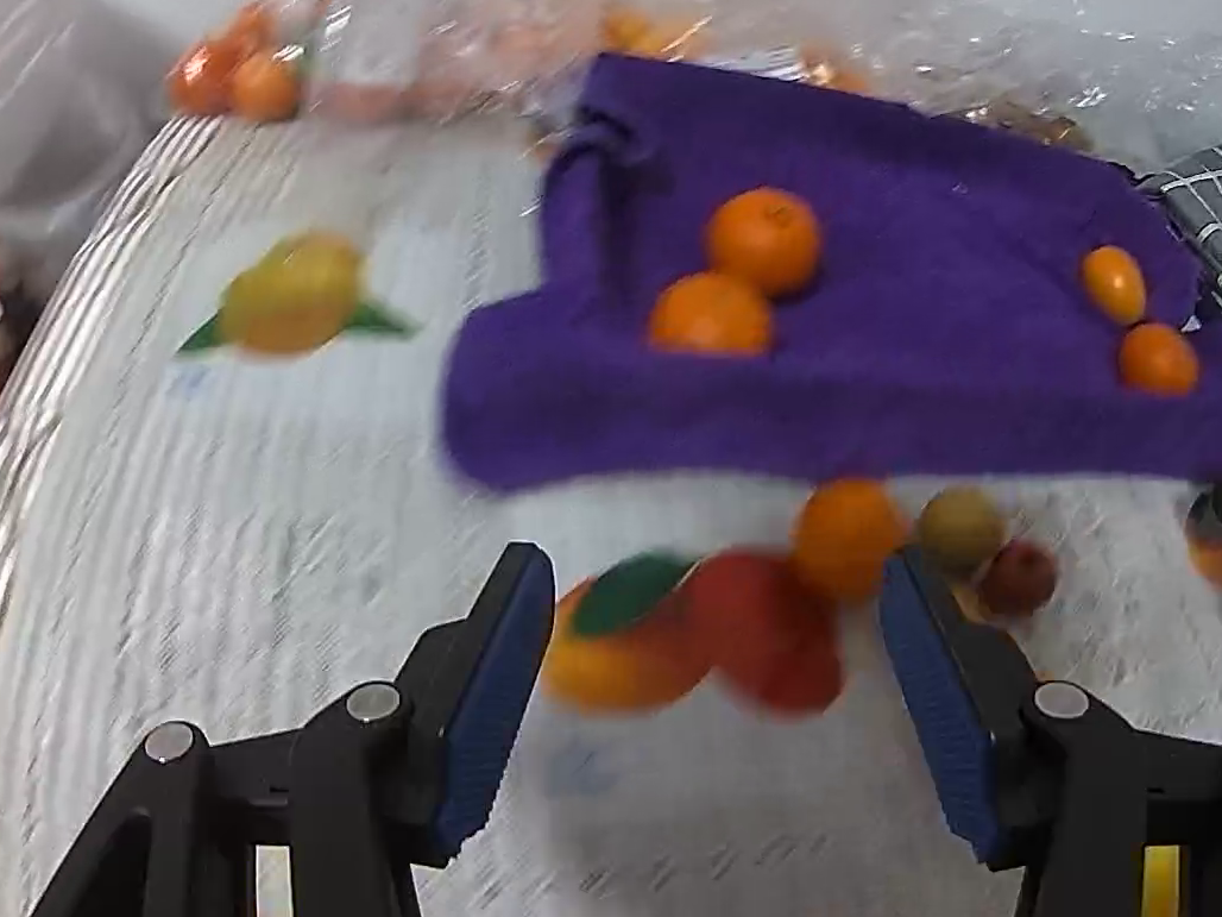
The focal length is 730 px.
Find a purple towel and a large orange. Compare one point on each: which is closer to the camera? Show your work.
Purple towel: at (945, 339), depth ≈ 28.8 cm
Large orange: at (761, 238), depth ≈ 25.7 cm
Depths: 25.7 < 28.8
Closer: large orange
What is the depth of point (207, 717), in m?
0.131
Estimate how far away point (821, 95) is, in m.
0.357
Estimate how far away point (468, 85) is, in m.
0.299
